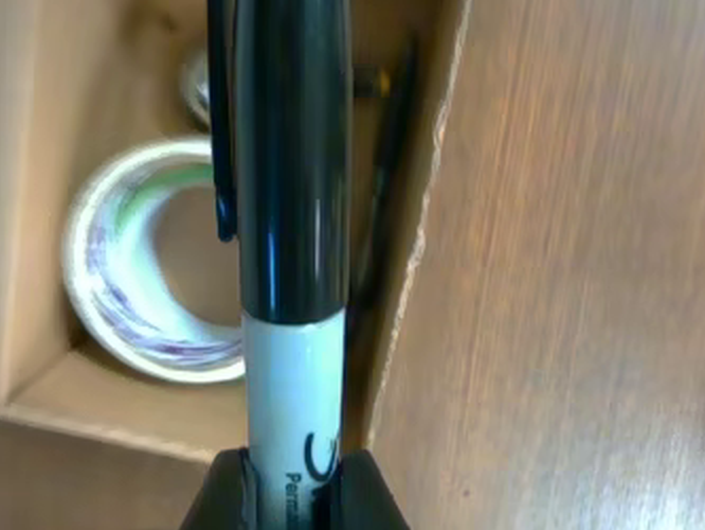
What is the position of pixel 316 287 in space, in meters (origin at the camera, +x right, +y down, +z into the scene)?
(-0.004, 0.002, 0.077)

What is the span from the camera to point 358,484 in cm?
8.1

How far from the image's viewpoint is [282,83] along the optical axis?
70 millimetres

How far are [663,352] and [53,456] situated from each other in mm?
307

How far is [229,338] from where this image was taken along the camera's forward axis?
0.957 ft

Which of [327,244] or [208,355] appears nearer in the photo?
[327,244]

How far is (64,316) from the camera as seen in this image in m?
0.272

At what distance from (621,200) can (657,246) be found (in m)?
0.027

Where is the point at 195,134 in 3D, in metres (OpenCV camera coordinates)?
(-0.072, -0.060, 0.309)

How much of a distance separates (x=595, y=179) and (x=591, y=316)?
0.210 ft

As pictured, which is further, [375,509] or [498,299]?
[498,299]

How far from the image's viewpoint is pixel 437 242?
32.0 cm

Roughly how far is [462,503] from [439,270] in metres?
0.121

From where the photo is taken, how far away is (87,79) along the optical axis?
25.7 centimetres

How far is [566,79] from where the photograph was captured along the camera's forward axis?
0.988 ft

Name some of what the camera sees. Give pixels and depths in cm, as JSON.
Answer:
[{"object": "tape roll", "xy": [104, 285], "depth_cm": 26.0}, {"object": "box", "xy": [30, 113], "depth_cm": 21.8}, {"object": "marker", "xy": [278, 136], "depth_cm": 7.2}]

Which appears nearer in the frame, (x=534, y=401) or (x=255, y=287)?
(x=255, y=287)

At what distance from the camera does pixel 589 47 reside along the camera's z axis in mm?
298
